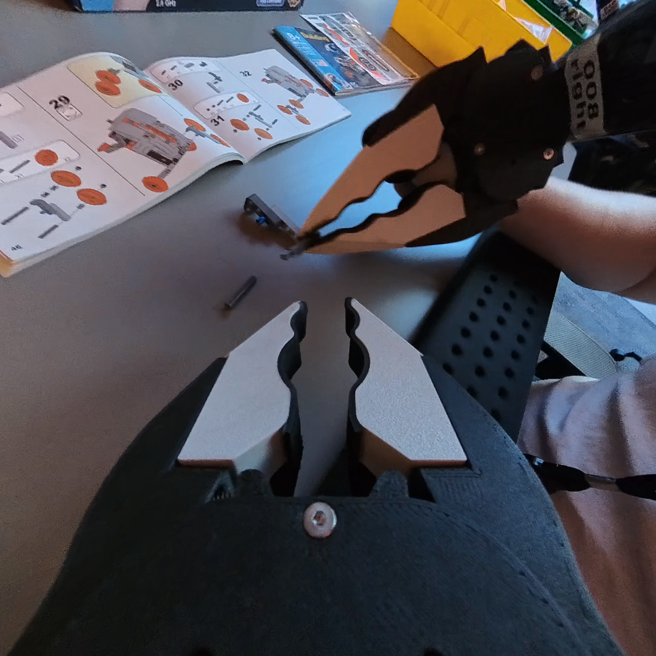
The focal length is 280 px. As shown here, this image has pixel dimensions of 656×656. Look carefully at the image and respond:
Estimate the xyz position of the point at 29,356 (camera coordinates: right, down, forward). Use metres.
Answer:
(-0.150, 0.014, 0.138)

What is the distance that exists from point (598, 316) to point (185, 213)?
237.1cm

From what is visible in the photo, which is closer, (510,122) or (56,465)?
(56,465)

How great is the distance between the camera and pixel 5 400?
5.05 inches

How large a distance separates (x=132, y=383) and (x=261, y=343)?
96mm

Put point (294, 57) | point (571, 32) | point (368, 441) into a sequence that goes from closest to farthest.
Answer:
point (368, 441), point (294, 57), point (571, 32)

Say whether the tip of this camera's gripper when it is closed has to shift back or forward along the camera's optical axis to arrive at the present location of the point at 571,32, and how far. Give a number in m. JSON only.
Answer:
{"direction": "forward", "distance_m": 0.528}

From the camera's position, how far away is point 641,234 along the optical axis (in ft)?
0.86

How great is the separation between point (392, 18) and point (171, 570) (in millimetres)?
843

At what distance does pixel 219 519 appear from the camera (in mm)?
50

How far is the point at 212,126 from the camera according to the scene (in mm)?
246

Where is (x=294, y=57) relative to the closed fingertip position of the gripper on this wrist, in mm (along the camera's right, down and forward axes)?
(-43, -333, 201)

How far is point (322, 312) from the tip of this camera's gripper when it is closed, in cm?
5.6

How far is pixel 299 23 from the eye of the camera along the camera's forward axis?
400mm

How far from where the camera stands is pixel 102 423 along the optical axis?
137 millimetres

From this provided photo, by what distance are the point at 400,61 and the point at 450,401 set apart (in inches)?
24.49

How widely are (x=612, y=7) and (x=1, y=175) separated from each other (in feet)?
3.67

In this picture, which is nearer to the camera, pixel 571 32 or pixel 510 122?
pixel 510 122

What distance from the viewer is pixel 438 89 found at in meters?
0.15

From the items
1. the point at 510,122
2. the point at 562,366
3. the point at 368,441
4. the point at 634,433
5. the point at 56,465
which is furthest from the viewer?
the point at 562,366

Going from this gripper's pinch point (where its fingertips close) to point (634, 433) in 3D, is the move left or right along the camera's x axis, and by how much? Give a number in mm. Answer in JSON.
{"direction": "right", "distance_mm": 213}

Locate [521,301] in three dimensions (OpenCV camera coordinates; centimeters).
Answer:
(18.6, -2.5, 26.5)

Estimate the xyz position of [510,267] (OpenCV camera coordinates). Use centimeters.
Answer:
(18.7, -6.2, 28.3)

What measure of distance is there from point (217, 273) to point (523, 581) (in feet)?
0.66

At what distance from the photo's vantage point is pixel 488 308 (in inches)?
9.56

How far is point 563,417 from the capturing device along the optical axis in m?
0.23

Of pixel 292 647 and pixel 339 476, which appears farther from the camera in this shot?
pixel 339 476
